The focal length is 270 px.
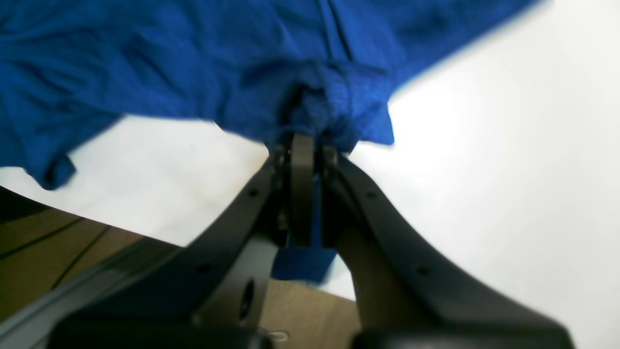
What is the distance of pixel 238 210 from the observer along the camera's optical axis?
7.6 centimetres

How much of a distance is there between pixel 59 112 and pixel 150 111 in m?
0.088

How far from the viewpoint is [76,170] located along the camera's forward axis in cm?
25.9

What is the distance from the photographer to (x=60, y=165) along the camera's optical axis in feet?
0.823

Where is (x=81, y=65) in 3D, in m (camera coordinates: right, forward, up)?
(-0.203, 0.233, 0.097)

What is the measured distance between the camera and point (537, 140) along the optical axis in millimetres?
236

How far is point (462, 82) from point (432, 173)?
0.083 meters

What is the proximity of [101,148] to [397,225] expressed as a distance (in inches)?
11.53

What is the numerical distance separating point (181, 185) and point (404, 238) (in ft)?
0.796

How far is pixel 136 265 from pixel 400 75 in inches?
14.55

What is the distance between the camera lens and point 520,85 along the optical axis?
22.8 cm

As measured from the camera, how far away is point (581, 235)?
0.251 m

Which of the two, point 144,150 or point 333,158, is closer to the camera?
point 333,158

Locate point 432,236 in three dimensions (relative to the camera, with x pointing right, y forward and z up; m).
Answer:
(0.118, 0.257, -0.059)

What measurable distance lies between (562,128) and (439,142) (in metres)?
0.109

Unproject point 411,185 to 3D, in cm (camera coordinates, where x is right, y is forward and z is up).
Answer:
(9.5, 24.8, -1.0)

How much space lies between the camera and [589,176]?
9.47 inches

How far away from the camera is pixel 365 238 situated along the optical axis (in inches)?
2.82

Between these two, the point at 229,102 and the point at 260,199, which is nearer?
the point at 260,199

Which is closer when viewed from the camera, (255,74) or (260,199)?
(260,199)

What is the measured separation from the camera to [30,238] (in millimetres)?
994
